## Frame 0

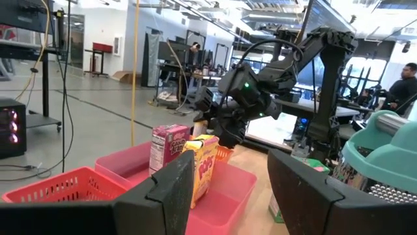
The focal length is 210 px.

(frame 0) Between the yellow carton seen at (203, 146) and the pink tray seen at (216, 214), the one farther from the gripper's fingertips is the pink tray.
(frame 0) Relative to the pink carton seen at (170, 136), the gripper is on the right.
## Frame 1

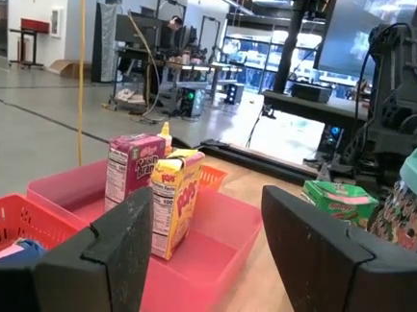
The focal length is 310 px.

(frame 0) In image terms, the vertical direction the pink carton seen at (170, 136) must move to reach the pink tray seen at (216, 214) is down.
